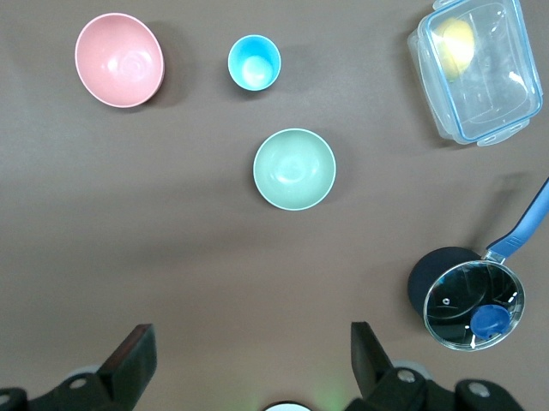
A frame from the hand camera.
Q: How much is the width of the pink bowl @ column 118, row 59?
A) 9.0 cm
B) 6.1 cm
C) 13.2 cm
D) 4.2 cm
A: C) 13.2 cm
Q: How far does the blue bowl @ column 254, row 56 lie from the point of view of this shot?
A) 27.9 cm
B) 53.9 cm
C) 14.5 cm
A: B) 53.9 cm
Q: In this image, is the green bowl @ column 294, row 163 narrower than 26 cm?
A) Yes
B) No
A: A) Yes
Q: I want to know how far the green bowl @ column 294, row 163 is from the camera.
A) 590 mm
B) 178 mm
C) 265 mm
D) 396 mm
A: A) 590 mm
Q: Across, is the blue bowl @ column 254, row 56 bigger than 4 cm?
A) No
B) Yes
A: B) Yes
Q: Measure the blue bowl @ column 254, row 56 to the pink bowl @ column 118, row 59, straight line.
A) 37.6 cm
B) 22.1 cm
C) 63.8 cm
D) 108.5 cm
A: B) 22.1 cm
